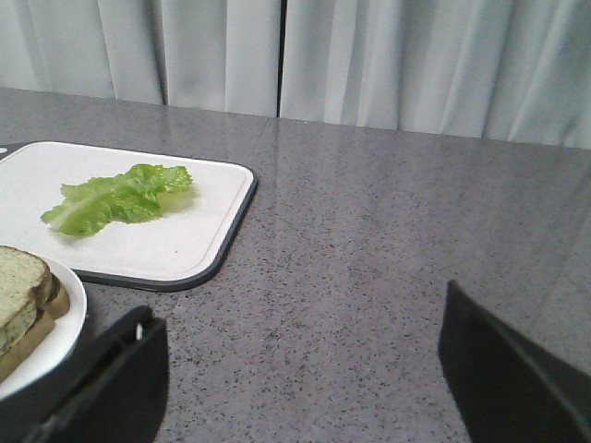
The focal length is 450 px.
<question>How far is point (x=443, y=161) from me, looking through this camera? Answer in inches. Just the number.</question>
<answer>25.7</answer>
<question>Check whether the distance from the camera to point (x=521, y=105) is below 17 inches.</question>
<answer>No</answer>
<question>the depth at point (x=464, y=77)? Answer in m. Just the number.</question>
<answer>0.691</answer>
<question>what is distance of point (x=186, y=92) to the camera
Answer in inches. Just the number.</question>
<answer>30.2</answer>
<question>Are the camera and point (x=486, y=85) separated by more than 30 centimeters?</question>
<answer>Yes</answer>
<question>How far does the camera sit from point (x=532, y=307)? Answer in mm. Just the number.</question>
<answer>396</answer>
